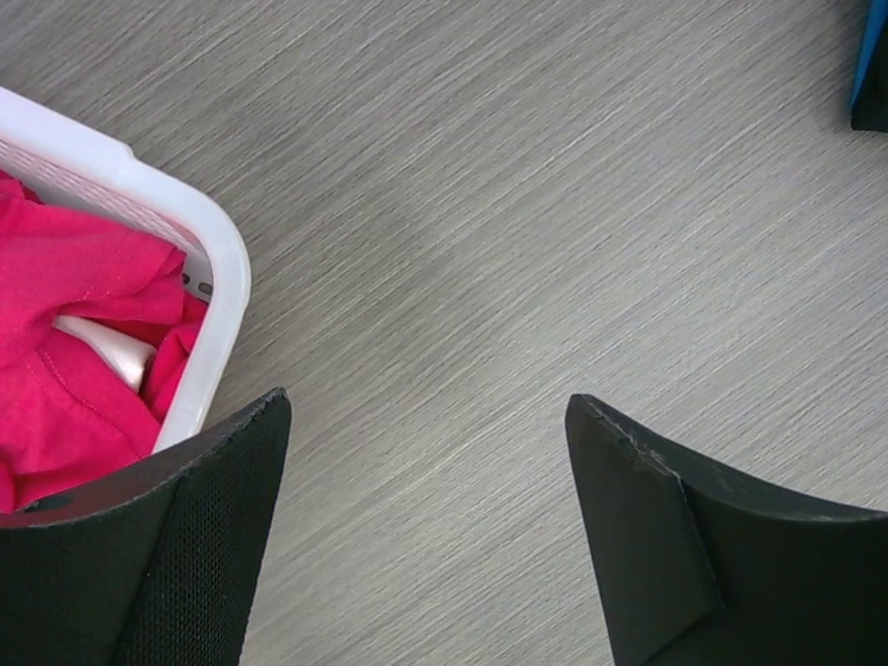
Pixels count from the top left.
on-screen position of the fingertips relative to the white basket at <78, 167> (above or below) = below
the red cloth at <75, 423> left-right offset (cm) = left 16.4
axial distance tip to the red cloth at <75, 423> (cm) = 4.6
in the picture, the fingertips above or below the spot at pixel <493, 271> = below
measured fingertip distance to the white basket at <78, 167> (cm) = 16.2
